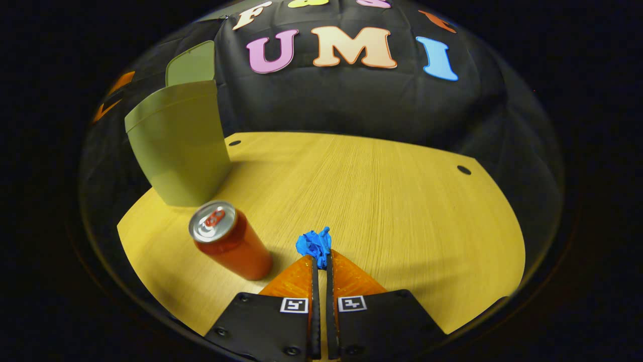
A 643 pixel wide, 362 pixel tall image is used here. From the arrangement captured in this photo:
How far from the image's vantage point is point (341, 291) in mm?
84

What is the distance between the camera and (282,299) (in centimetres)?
6.9

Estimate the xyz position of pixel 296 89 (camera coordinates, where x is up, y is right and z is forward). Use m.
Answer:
(0.543, -0.098, 0.586)

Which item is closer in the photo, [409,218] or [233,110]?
[409,218]

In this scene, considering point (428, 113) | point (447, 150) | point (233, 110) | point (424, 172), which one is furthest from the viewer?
point (233, 110)

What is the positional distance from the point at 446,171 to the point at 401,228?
30.3 centimetres

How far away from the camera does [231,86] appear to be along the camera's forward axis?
0.614 meters

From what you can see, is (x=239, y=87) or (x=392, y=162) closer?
(x=392, y=162)

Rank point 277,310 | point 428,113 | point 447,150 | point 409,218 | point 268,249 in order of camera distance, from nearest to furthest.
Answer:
point 277,310 → point 268,249 → point 409,218 → point 428,113 → point 447,150

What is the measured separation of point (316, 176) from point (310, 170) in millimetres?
31

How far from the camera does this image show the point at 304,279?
0.327ft

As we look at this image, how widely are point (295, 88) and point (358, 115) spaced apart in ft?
1.032

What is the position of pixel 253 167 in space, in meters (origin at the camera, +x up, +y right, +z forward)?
(0.085, -0.163, 0.392)

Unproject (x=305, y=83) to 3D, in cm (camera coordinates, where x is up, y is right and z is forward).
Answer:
(55.8, -5.4, 55.5)

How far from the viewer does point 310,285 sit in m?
0.092

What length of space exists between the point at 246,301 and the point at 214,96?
39.9 centimetres

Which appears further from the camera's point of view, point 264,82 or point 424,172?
point 264,82

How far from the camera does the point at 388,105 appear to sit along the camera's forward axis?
0.525 m

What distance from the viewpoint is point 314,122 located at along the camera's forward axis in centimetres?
68.1

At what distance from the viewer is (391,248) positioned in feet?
0.670

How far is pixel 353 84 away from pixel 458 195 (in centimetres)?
58.8

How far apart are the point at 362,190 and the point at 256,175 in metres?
0.238

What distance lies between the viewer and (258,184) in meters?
0.333
